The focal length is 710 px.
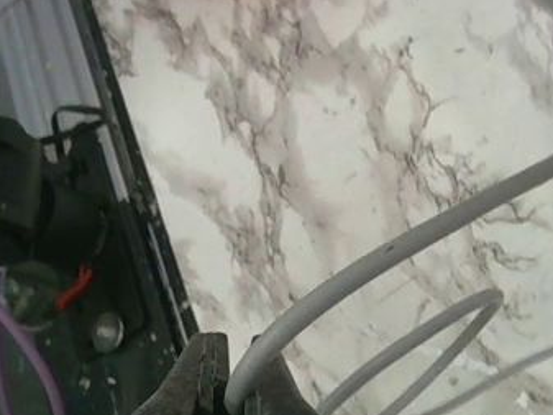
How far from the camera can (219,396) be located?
105 millimetres

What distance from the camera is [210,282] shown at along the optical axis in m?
0.502

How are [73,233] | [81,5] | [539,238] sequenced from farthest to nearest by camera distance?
[81,5]
[73,233]
[539,238]

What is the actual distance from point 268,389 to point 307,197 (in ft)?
1.243

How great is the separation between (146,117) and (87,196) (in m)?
0.081

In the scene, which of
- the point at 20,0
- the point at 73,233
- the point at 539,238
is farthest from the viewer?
the point at 20,0

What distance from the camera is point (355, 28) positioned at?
1.650ft

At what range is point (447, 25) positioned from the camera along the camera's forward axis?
468 mm

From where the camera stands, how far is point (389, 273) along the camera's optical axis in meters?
0.437

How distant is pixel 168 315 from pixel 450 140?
0.231m

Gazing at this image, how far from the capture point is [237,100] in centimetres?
53.9

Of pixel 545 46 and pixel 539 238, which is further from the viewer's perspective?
pixel 545 46

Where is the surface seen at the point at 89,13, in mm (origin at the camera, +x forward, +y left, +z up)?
(661, 171, 176)

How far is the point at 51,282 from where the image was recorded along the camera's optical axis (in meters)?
0.562

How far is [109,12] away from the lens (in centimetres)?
64.6

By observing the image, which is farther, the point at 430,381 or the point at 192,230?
the point at 192,230

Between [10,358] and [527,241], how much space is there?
1.365 ft

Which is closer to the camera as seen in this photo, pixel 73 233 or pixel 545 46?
pixel 545 46

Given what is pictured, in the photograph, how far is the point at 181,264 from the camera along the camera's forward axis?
52.1cm

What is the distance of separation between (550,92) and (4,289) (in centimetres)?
45.2

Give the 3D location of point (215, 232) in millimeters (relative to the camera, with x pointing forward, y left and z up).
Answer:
(514, 44, -18)

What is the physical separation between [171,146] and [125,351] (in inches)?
6.37

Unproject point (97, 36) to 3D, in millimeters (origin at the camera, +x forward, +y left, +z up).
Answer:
(645, 160, 151)
